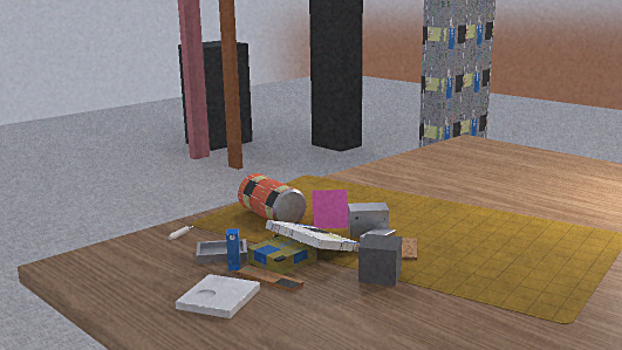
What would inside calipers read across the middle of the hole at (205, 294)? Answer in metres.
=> 0.03 m.
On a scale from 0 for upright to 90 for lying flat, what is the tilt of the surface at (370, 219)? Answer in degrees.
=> 0°.
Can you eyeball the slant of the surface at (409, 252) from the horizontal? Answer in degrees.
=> 2°.
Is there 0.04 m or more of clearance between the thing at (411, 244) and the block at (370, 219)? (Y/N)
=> N.
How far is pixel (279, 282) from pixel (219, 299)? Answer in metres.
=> 0.09 m.
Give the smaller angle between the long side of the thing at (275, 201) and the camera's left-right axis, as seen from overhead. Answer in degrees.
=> 55°.
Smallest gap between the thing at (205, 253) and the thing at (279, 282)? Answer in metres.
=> 0.03 m.
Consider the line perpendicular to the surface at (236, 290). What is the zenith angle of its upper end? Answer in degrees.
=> 0°.
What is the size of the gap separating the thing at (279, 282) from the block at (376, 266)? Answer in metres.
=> 0.07 m.
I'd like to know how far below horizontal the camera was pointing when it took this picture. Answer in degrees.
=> 17°.
